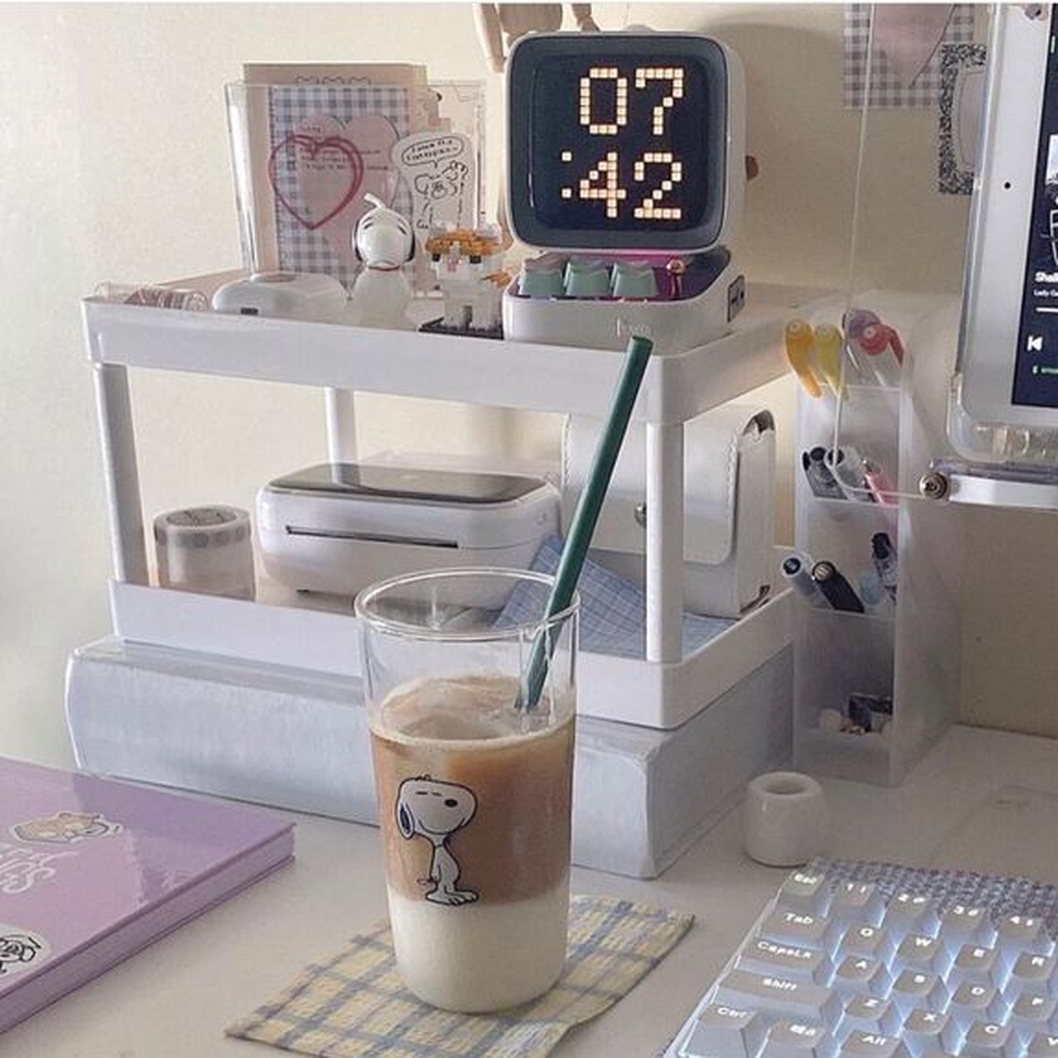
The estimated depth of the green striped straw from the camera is 0.843 m.
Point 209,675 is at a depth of 1.023 m.
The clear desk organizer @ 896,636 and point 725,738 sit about 0.075 m from each other.
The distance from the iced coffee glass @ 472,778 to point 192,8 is 0.518 m.
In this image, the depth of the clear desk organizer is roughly 1.021 m.
